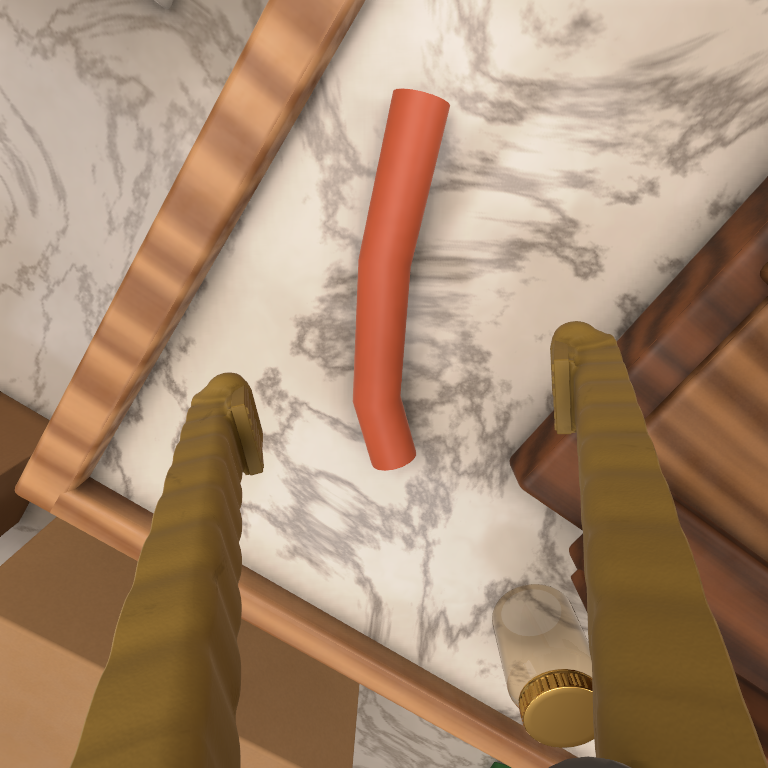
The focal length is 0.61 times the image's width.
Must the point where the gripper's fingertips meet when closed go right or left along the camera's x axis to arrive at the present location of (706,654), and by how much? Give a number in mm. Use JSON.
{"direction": "right", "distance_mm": 37}

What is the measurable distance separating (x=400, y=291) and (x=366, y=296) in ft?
0.09

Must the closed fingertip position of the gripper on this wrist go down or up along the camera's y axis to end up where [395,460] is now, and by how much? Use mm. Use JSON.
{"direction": "down", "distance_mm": 68}

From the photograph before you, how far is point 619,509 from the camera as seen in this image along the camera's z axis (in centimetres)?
10.0

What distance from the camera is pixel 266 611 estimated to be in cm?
51.1

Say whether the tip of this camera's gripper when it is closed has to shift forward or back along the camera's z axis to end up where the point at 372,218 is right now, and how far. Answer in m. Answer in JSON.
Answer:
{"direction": "forward", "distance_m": 0.138}

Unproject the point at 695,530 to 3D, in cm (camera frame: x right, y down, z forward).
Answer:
(24.8, 11.7, 38.1)

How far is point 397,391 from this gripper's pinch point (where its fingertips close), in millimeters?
187

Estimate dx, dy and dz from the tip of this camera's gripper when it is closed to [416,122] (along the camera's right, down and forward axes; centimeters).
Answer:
(1.5, -18.8, 10.8)

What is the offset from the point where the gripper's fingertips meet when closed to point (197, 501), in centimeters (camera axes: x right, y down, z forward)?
(-5.9, 3.1, -10.4)

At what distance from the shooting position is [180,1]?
1012mm

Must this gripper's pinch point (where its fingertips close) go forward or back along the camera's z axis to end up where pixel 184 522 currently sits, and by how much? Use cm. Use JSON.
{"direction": "back", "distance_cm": 11.1}

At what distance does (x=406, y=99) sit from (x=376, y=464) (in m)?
0.29

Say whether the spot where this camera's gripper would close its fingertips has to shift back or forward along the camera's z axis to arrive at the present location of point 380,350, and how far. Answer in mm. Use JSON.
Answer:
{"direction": "forward", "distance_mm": 165}

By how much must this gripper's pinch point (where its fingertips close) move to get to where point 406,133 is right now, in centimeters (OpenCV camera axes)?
(0.8, -18.2, 11.2)

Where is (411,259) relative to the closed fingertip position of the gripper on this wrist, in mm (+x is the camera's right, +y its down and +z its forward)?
(14, -102, 155)

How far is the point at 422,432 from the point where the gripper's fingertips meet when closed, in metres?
0.24

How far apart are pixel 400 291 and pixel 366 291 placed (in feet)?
0.09

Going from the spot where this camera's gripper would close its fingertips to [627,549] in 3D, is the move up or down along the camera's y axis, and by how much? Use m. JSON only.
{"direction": "down", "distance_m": 0.029}

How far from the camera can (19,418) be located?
128.2cm
